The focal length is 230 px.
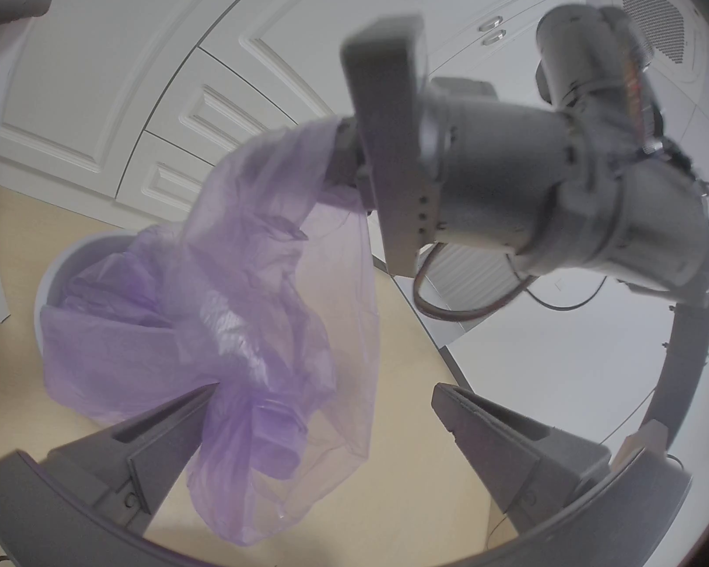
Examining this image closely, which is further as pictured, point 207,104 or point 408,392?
point 408,392

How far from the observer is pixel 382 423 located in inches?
28.44

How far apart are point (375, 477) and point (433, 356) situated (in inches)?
57.43

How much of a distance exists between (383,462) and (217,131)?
950mm

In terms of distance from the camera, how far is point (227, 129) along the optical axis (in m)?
0.354

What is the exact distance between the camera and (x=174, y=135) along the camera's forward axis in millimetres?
304

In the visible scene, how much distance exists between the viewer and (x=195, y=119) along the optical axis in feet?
0.998

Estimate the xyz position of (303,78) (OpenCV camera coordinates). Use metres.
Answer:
(-0.090, -0.409, 0.343)

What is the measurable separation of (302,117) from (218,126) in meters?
0.179

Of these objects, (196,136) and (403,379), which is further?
(403,379)

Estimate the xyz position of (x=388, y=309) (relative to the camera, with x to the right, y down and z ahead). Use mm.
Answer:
(252, 197, 1687)

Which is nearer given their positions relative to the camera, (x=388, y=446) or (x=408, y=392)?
(x=388, y=446)

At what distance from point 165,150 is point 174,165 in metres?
0.039

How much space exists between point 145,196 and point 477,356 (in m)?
2.416

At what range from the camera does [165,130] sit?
28.5cm

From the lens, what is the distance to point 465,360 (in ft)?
6.483

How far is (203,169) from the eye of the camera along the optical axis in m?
0.392

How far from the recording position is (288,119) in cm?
39.9

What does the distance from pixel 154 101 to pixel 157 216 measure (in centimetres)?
27.3

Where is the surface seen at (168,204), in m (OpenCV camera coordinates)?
(-0.430, -0.185, 0.405)

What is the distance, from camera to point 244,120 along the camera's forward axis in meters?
0.356

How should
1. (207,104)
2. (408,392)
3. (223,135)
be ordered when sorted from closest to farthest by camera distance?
(207,104), (223,135), (408,392)

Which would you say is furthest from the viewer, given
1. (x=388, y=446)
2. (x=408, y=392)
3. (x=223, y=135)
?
(x=408, y=392)
